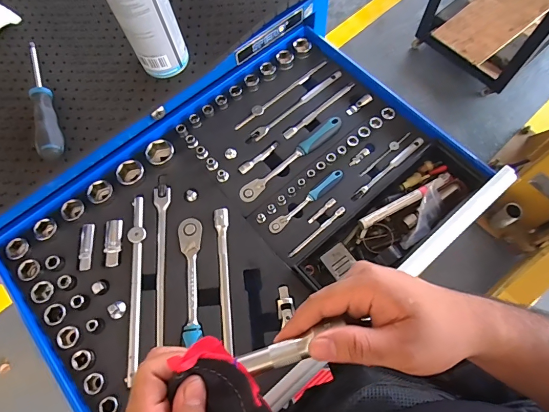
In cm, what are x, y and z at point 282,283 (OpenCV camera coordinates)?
(1.0, 10.1, 48.0)

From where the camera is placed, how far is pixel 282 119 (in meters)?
0.578

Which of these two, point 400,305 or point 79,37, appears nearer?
point 400,305

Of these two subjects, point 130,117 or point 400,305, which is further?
point 130,117

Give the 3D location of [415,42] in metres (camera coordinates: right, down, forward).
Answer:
(0.667, -0.771, 1.744)

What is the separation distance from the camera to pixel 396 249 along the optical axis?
19.30 inches

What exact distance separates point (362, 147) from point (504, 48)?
4.778 feet

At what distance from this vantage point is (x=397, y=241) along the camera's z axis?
51.1cm

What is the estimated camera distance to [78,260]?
50.7cm

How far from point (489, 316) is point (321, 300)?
0.121 metres

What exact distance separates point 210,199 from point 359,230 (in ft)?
0.710

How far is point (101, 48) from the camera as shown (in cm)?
55.4

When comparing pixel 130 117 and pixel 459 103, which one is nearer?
pixel 130 117

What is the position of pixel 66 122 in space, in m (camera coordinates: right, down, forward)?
(-0.281, -0.113, 0.500)

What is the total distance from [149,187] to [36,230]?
0.543 feet

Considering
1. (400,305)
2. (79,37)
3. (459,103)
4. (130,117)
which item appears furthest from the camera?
(459,103)

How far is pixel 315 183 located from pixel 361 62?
60.18 inches

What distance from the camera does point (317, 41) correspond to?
627mm

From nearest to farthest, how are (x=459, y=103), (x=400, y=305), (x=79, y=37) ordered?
(x=400, y=305) → (x=79, y=37) → (x=459, y=103)

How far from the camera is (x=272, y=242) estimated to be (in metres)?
0.501

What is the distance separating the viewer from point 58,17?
0.590 meters

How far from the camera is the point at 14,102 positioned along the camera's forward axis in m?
0.523

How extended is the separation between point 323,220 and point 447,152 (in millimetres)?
209
